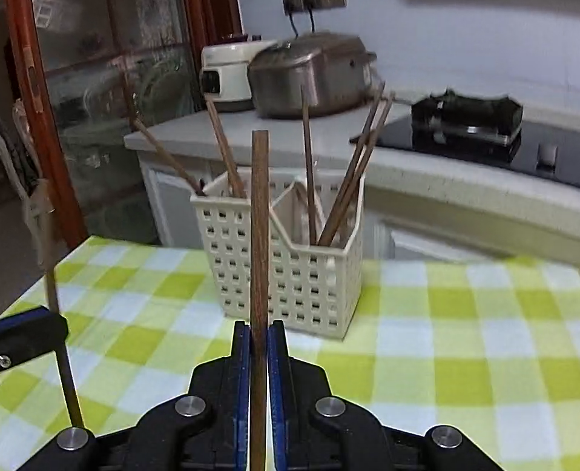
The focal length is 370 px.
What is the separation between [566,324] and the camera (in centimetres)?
32.8

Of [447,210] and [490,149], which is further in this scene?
[490,149]

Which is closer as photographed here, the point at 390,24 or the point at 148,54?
the point at 390,24

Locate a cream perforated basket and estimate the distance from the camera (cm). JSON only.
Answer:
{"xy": [313, 279], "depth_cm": 33.7}

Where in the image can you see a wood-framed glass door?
[29,85]

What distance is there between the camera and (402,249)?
2.017ft

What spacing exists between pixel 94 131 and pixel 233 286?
105.7cm

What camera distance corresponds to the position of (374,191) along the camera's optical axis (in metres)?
0.59

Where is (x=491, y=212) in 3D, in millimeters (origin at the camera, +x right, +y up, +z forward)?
(279, 33, 461)

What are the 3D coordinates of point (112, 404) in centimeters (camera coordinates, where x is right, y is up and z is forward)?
(-16.7, -16.2, 30.3)

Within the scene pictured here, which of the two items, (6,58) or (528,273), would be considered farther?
(6,58)

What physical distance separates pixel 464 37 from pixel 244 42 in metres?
0.67

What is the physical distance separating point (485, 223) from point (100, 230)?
1234 millimetres

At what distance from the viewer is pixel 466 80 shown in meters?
0.91

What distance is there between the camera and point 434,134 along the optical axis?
2.171 ft

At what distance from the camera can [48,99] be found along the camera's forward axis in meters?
0.95

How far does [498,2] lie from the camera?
2.398 ft

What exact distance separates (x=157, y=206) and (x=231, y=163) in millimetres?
844

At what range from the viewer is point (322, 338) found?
1.216 ft
